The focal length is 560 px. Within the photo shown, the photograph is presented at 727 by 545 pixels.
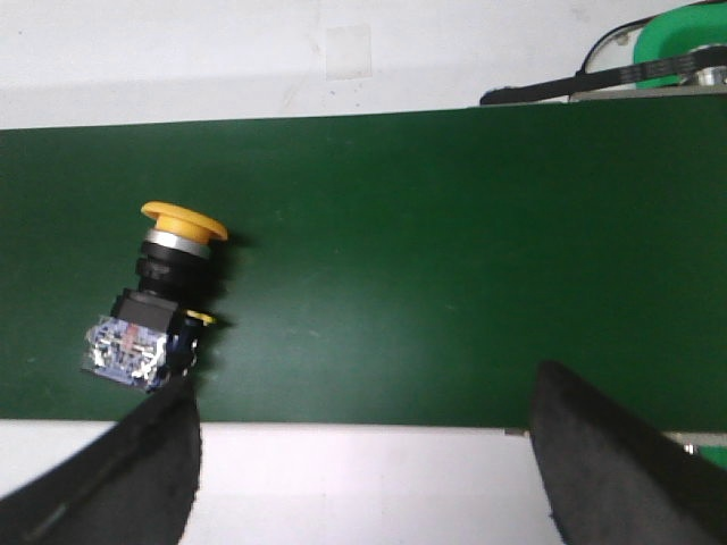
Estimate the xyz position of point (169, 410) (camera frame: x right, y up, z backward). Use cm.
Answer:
(-3.3, -2.6, -9.7)

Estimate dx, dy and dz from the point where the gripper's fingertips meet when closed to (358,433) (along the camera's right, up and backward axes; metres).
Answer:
(-0.004, -0.063, -0.190)

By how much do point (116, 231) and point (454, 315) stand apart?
6.65 inches

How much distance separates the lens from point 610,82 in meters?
0.280

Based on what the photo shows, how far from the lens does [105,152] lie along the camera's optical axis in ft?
0.948

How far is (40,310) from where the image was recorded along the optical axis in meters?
0.269

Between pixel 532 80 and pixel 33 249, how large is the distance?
29.9cm

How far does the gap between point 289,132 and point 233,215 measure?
5.0 centimetres

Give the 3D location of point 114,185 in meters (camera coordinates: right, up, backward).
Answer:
(-0.124, 0.037, -0.284)

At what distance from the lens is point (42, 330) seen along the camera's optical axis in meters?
0.267

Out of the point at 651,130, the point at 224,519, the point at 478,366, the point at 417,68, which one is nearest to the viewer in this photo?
the point at 478,366

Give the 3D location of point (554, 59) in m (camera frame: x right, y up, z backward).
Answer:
(0.122, 0.125, -0.354)

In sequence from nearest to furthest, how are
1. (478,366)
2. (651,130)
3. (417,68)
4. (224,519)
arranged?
(478,366)
(651,130)
(224,519)
(417,68)

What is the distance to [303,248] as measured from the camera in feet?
0.866

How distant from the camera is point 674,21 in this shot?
318 mm

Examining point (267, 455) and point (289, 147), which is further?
point (267, 455)

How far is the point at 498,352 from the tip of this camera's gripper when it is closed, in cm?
13.7

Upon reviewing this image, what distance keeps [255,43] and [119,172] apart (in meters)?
0.151

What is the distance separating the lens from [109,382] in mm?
256

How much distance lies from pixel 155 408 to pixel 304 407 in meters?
0.152

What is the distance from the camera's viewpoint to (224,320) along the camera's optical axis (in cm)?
25.9

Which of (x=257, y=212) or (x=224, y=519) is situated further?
(x=224, y=519)

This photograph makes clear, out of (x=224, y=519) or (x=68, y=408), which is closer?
(x=68, y=408)

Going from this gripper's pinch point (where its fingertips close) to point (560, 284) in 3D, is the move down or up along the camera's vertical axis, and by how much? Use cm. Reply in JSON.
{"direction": "up", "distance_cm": 2.1}

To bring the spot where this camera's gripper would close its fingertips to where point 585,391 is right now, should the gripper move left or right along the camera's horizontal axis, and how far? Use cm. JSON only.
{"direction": "right", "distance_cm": 3.7}

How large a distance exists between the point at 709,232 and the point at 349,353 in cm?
16.6

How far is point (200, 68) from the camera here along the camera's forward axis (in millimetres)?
382
